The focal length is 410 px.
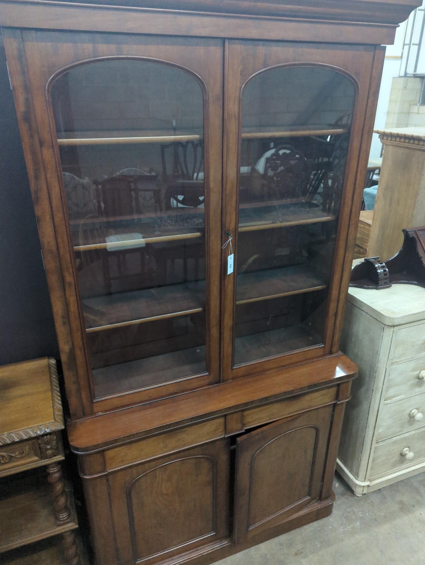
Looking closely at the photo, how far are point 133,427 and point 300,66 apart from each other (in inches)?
43.3

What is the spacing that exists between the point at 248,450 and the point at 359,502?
78 centimetres

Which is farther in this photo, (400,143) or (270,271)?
(400,143)

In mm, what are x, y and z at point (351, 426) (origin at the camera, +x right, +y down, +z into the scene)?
(598, 619, 1755)

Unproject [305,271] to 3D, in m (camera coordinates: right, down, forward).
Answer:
(0.33, -0.04, 1.45)

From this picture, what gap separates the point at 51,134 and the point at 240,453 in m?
1.09

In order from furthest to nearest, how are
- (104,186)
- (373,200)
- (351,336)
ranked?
1. (373,200)
2. (351,336)
3. (104,186)

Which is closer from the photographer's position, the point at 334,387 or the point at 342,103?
the point at 342,103

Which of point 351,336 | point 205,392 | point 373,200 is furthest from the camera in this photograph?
point 373,200

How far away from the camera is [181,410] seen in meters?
1.26

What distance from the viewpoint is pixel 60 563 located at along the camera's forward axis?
4.71 feet

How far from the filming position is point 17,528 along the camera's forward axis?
51.4 inches

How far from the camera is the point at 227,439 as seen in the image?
1.37 metres

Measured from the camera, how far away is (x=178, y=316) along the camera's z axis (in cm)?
132

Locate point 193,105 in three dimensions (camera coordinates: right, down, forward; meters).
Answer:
(-0.05, -0.45, 1.06)

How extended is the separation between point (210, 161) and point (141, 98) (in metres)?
0.23

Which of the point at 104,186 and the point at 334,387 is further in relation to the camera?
the point at 334,387

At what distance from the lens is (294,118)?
1218 mm

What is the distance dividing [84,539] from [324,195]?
5.03 feet

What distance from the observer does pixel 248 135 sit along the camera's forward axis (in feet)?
3.74

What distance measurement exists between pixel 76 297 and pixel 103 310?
0.48 feet

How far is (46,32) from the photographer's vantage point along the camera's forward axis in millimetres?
875

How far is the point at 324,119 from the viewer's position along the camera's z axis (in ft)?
4.04
